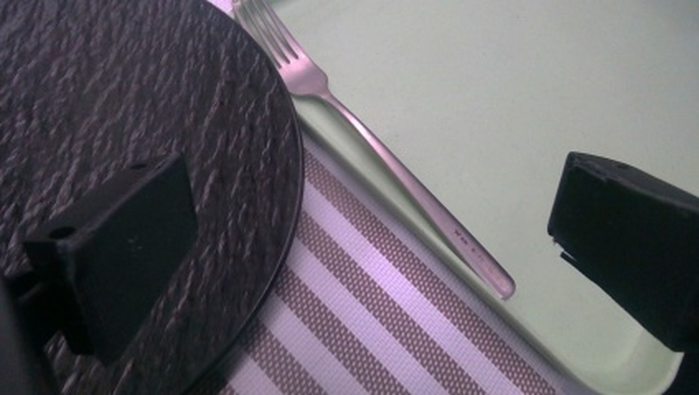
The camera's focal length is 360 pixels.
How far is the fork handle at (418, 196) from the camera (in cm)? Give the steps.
Actual span ≈ 13.2 cm
Endpoints: (320, 94), (510, 293)
Span in the image = √((510 - 320)² + (293 - 94)²) = 275 px
Depth = focal length × actual span / span in the image = 360 × 13.2 / 275 = 17.3 cm
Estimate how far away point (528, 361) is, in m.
0.157
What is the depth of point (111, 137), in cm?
15.1
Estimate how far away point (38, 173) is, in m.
0.142
